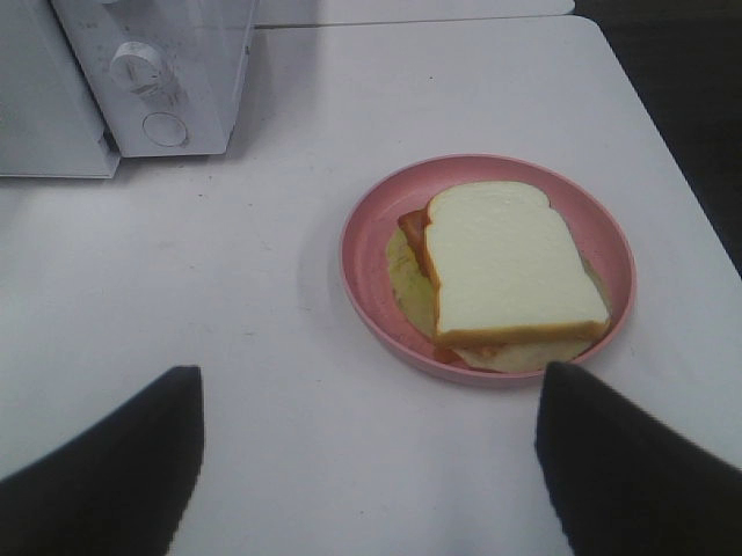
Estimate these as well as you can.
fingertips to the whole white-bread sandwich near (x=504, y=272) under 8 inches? No
